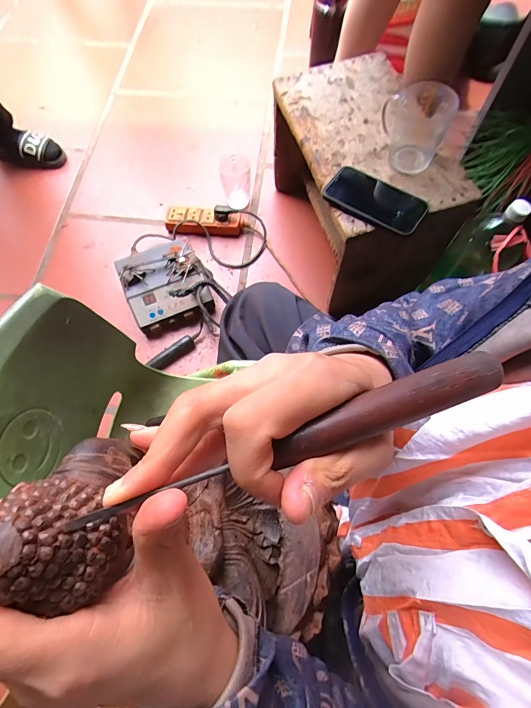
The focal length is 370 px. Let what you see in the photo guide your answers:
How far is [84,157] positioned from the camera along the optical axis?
101.7 centimetres

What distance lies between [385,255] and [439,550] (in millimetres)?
530

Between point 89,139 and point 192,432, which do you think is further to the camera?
point 89,139

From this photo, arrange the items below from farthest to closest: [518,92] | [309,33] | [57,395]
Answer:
[309,33] → [518,92] → [57,395]

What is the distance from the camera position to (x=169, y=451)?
142mm

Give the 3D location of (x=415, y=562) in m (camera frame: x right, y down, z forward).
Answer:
(0.100, 0.139, 0.246)

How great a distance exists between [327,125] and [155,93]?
758 mm

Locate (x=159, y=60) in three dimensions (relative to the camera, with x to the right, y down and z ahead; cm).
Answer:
(-33.9, -93.5, 117.6)

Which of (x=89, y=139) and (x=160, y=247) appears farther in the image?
(x=89, y=139)

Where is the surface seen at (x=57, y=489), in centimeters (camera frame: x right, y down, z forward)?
(-8.4, 5.5, 14.9)

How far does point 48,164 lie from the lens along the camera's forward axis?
3.294ft

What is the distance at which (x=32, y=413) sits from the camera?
343mm

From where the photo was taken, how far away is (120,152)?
1052 mm

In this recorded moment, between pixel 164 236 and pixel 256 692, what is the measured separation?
2.943 feet

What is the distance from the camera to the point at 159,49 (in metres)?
1.172

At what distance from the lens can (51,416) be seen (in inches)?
14.50

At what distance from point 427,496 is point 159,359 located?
64.0 centimetres

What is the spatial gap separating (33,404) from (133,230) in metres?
0.717

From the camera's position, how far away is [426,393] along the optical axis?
6.18 inches

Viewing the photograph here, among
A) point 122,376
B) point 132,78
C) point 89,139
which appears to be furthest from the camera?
point 132,78

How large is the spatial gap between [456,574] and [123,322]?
2.659 ft

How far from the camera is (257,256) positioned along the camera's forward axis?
90.8 cm

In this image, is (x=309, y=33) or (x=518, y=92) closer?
(x=518, y=92)
